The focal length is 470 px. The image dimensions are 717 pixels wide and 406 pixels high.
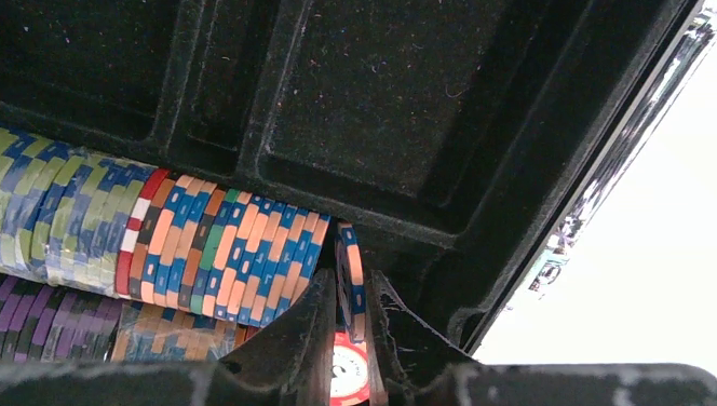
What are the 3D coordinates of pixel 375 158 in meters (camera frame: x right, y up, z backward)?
(0.005, 0.015, -0.154)

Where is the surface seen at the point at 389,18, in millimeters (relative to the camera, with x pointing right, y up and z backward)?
(9, 53, -135)

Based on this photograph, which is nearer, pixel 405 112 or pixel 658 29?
pixel 658 29

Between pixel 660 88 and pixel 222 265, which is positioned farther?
pixel 660 88

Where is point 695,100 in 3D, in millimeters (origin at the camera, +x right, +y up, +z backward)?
(118, 36, -164)

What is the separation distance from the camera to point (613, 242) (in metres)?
0.19

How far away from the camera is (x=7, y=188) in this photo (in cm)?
11.0

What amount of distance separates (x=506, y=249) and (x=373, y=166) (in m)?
0.05

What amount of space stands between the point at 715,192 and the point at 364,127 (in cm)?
14.3

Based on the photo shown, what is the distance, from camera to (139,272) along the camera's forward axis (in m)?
0.12

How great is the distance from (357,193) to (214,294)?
54 millimetres

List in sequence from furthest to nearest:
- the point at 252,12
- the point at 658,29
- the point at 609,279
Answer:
the point at 609,279, the point at 252,12, the point at 658,29

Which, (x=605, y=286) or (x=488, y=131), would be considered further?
(x=605, y=286)

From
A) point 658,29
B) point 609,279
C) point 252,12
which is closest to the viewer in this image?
point 658,29

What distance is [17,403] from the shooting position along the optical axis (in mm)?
31

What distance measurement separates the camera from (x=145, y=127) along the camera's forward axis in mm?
133

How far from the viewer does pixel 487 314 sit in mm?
151

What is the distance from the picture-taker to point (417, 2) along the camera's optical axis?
0.13 metres

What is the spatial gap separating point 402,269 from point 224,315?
0.07 meters

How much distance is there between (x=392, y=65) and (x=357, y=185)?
39mm

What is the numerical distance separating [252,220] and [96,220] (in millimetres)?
38

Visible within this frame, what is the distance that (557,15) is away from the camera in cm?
13.0

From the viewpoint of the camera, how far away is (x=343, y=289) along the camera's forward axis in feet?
0.46
